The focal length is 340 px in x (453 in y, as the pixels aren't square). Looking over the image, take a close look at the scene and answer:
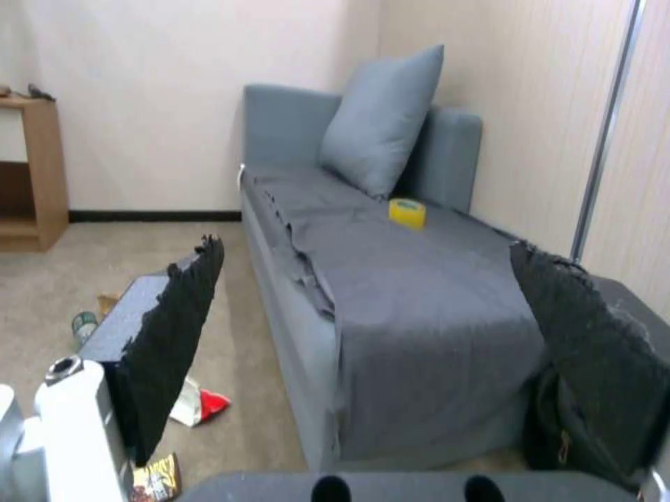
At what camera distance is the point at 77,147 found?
5.216ft

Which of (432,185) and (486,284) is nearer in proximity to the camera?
(486,284)

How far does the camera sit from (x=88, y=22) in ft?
4.92

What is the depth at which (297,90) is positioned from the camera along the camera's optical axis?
1755mm

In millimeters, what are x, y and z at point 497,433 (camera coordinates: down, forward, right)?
(297, 729, 349)

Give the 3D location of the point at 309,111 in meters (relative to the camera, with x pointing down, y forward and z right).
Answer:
(-0.543, 1.768, -0.137)

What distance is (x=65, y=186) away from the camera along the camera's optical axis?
1.60 m

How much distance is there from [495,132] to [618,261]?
1.708 ft

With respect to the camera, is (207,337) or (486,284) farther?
(207,337)

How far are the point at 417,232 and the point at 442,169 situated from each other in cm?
36.6

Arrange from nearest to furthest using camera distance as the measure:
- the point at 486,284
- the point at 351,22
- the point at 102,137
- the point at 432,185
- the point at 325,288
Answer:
the point at 325,288 < the point at 486,284 < the point at 432,185 < the point at 102,137 < the point at 351,22

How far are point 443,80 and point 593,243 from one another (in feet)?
2.67

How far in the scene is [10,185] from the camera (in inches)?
56.81

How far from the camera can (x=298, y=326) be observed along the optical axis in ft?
2.12

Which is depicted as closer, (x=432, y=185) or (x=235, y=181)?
(x=432, y=185)

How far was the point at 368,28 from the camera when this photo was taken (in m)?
1.92

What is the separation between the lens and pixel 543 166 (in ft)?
3.42

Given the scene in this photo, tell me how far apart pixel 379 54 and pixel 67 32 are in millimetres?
1521

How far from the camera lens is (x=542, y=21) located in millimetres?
1028

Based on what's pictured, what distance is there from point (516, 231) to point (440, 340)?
2.343ft

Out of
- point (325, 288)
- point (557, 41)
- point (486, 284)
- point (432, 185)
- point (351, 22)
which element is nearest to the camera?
point (325, 288)

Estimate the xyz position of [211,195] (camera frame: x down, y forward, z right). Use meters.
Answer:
(-0.227, 1.862, -0.686)

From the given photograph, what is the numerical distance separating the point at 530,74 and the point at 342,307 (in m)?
0.93
